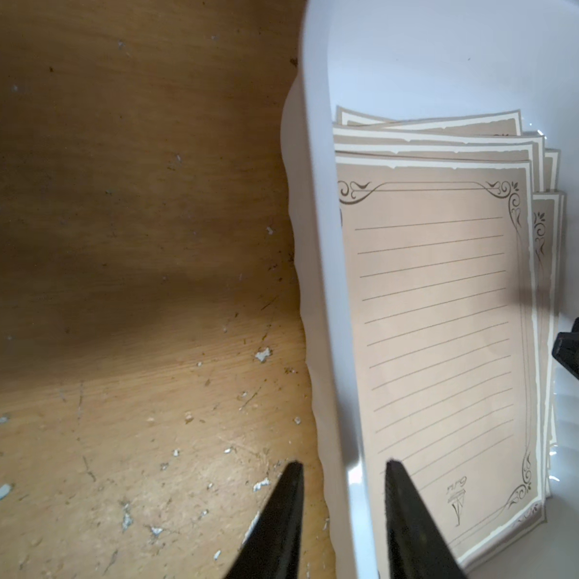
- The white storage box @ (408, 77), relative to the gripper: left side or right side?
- That's right.
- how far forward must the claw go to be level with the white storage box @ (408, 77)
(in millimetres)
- That'd be 127 mm.
